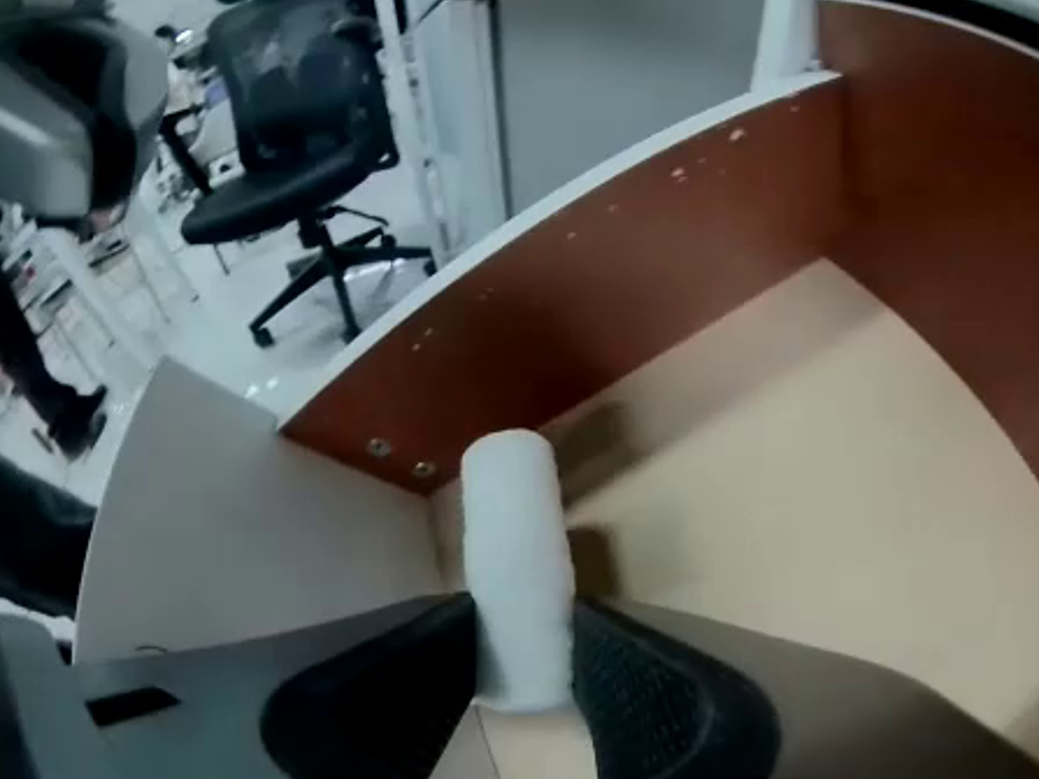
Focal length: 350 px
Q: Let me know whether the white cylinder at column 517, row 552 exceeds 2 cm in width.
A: Yes
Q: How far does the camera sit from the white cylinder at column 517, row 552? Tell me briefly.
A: Roughly 10.5 cm from the viewpoint.
